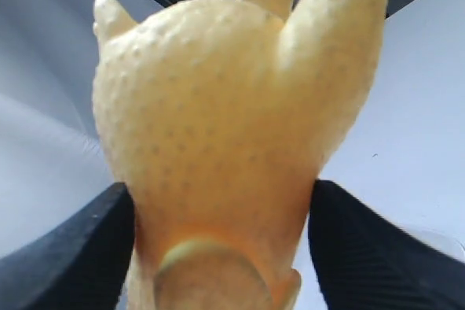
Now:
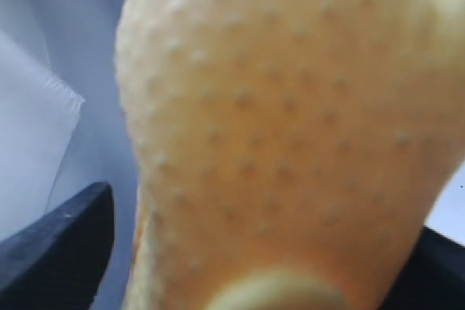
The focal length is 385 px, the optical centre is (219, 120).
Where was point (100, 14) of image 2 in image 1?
hidden
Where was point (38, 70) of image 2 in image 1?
[68, 140]
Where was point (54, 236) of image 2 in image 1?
on the gripper
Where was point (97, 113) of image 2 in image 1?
hidden
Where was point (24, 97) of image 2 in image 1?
[61, 168]
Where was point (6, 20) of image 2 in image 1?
[31, 102]
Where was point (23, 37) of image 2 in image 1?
[49, 113]
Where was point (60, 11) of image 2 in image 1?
[77, 80]
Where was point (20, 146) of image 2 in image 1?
[67, 215]
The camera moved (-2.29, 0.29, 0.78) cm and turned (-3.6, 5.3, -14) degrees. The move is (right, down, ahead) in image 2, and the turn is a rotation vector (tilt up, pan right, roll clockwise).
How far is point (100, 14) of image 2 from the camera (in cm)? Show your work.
In image 1: hidden, so can't triangulate
Estimated depth ≈ 82.6 cm
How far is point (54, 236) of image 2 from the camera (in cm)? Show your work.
In image 1: it moves with the camera, so can't triangulate
Estimated depth ≈ 8.2 cm
